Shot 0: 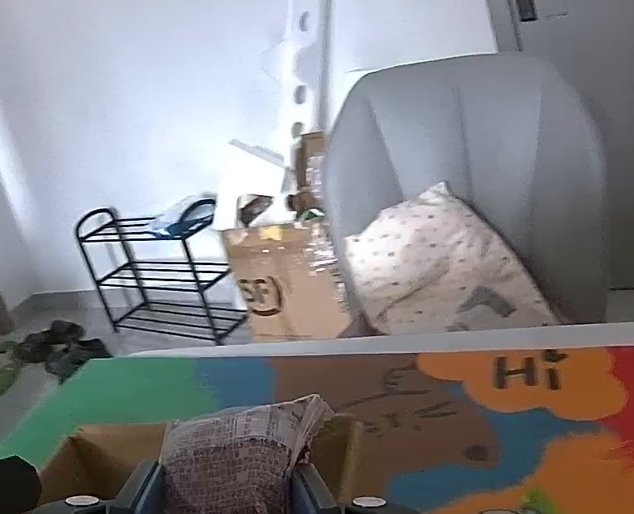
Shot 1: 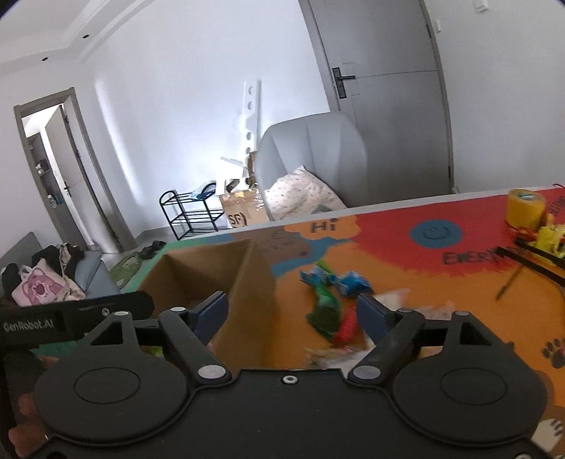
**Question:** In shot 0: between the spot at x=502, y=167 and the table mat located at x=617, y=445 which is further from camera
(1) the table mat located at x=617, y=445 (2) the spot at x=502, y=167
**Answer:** (2) the spot at x=502, y=167

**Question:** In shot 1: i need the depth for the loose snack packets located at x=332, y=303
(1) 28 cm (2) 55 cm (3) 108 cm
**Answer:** (1) 28 cm

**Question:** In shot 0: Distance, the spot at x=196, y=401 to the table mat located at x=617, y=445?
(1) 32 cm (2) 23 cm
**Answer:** (1) 32 cm

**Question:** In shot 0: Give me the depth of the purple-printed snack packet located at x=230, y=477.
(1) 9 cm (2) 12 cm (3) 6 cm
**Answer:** (2) 12 cm

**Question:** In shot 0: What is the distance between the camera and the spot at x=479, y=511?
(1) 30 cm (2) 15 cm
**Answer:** (1) 30 cm

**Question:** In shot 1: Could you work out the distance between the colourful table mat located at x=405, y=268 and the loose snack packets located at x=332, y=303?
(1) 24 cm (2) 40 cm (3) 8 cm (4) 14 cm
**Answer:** (4) 14 cm

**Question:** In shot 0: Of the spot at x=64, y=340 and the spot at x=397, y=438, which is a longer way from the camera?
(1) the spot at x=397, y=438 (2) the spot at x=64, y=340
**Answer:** (2) the spot at x=64, y=340

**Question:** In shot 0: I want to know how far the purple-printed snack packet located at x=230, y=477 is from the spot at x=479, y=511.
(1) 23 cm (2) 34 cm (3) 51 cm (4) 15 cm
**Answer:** (1) 23 cm

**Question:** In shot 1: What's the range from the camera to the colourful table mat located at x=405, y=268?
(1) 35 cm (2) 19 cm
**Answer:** (1) 35 cm

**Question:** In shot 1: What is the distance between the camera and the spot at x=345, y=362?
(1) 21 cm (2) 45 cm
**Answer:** (1) 21 cm

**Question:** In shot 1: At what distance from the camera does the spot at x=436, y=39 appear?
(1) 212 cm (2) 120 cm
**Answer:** (2) 120 cm

